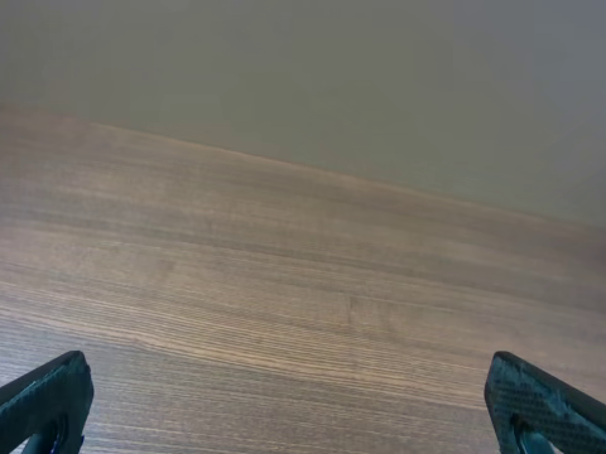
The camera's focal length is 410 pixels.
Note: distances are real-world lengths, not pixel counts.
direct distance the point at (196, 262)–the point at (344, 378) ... 167 mm.
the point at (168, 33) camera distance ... 522 mm.
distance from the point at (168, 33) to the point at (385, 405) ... 499 mm.
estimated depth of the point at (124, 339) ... 286 mm.
